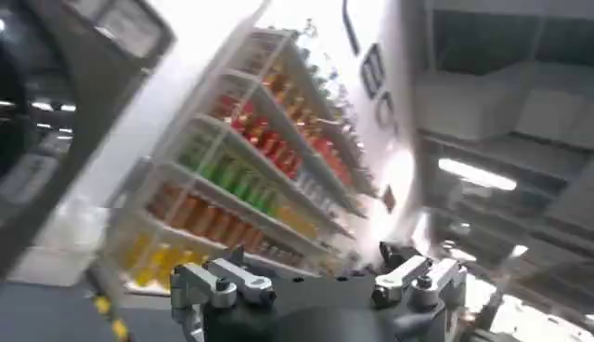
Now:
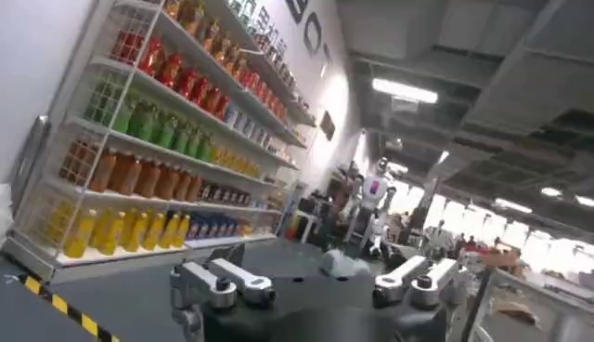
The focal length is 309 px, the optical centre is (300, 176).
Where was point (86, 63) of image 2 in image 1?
[190, 117]
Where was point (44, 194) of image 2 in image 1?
[131, 223]
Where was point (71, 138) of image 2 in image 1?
[165, 177]
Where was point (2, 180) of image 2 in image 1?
[104, 205]
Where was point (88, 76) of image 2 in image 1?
[189, 128]
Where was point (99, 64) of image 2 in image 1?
[200, 119]
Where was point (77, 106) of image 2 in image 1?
[175, 151]
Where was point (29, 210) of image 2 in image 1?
[117, 235]
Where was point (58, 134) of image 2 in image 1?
[156, 173]
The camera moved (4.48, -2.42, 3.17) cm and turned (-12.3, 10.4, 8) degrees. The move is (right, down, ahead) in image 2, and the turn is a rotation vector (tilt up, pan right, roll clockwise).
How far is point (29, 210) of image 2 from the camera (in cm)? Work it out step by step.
In image 1: (117, 235)
Lens distortion: small
Without the rotation = (117, 235) rotated by (12.3, -10.4, -8) degrees = (45, 203)
Disparity in x = 45 - 29 = 16 px
Pixels from centre = 45 - 300 = -255 px
Depth = (focal length * move right - pixels from centre * move ahead) / disparity = (309 * 4.48 - (-255) * 3.17) / 16 = (1384.32 - (-808.35)) / 16 = 2192.67 / 16 = 137.0 cm
